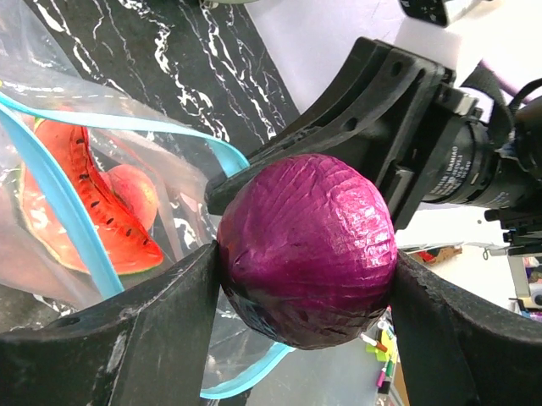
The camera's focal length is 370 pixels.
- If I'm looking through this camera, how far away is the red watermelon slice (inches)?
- 11.5 in
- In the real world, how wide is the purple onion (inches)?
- 2.4 in
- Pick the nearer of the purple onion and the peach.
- the purple onion
